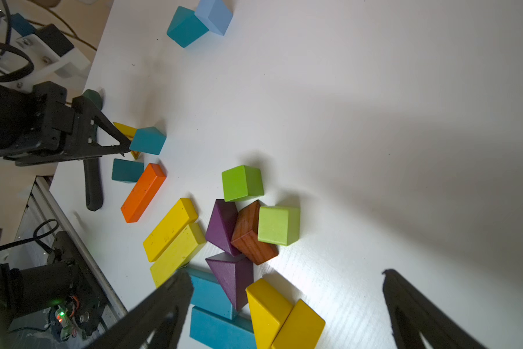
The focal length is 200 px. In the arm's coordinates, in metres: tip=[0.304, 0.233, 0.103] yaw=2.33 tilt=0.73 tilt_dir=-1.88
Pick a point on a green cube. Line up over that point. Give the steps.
Green cube: pixel (279, 220)
Going straight down, the gripper lands at: (322, 247)
Gap right in the picture: about -0.031 m
Gap up in the picture: about 0.024 m
Picture right, in the arm's axes = (cos(yaw), sin(yaw)) = (cos(2.33), sin(2.33)) = (-0.688, 0.725)
Picture up, in the arm's axes = (-sin(yaw), cos(yaw)) = (-0.725, -0.688)
Move = gap right * picture right + gap up * picture up = -0.031 * (-0.688, 0.725) + 0.024 * (-0.725, -0.688) = (0.004, -0.039) m
Goal = tip + move = (0.304, 0.233) + (0.004, -0.039) = (0.308, 0.194) m
Length of the move = sqrt(0.004^2 + (-0.039)^2) = 0.039 m
Lined up before the move (within 0.02 m)? 0.039 >= 0.02, so no
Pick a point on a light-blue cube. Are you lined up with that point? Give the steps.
Light-blue cube: pixel (213, 13)
Going straight down, the gripper lands at: (322, 247)
Gap right in the picture: about -0.122 m
Gap up in the picture: about 0.255 m
Picture right, in the arm's axes = (cos(yaw), sin(yaw)) = (cos(2.33), sin(2.33)) = (-0.688, 0.725)
Picture up, in the arm's axes = (-sin(yaw), cos(yaw)) = (-0.725, -0.688)
Move = gap right * picture right + gap up * picture up = -0.122 * (-0.688, 0.725) + 0.255 * (-0.725, -0.688) = (-0.101, -0.264) m
Goal = tip + move = (0.304, 0.233) + (-0.101, -0.264) = (0.203, -0.031) m
Length of the move = sqrt((-0.101)^2 + (-0.264)^2) = 0.283 m
Lined up (within 0.02 m)? 0.283 >= 0.02, so no
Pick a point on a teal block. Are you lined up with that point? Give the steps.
Teal block: pixel (186, 29)
Going straight down, the gripper lands at: (322, 247)
Gap right in the picture: about -0.177 m
Gap up in the picture: about 0.260 m
Picture right, in the arm's axes = (cos(yaw), sin(yaw)) = (cos(2.33), sin(2.33)) = (-0.688, 0.725)
Picture up, in the arm's axes = (-sin(yaw), cos(yaw)) = (-0.725, -0.688)
Move = gap right * picture right + gap up * picture up = -0.177 * (-0.688, 0.725) + 0.260 * (-0.725, -0.688) = (-0.067, -0.307) m
Goal = tip + move = (0.304, 0.233) + (-0.067, -0.307) = (0.237, -0.074) m
Length of the move = sqrt((-0.067)^2 + (-0.307)^2) = 0.314 m
Lined up (within 0.02 m)? 0.314 >= 0.02, so no
